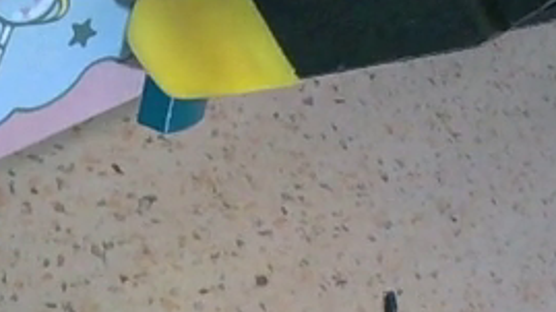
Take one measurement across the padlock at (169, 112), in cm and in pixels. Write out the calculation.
True span ≈ 1.3 cm
Edge pixels: (141, 101), (197, 123)
Span in the image = √((197 - 141)² + (123 - 101)²) = 60 px
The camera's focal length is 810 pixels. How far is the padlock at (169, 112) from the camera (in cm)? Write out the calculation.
Distance from the camera = focal length · true span / span in the image = 810 · 1.3 / 60 = 17.6 cm
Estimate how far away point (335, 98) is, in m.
0.268
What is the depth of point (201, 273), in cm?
21.2
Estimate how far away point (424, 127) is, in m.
0.284
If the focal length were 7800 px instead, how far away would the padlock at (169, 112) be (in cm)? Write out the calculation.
Distance from the camera = focal length · true span / span in the image = 7800 · 1.3 / 60 = 169.0 cm
